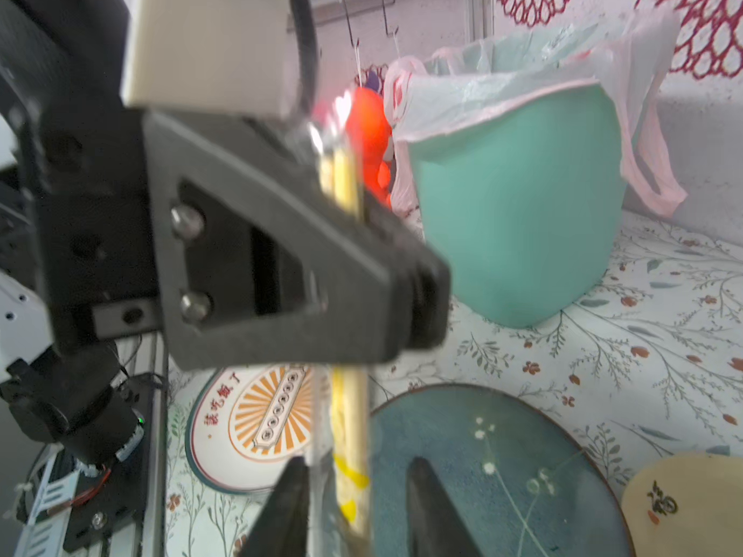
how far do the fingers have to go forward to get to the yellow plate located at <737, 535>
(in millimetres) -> 82
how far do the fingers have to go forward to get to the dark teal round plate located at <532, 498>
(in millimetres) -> 115
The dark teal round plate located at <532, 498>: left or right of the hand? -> right
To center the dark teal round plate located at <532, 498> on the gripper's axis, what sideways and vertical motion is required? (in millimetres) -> right 133, down 179
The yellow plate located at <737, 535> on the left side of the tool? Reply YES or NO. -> NO
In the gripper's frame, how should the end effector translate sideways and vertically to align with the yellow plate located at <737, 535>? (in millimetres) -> right 250, down 164
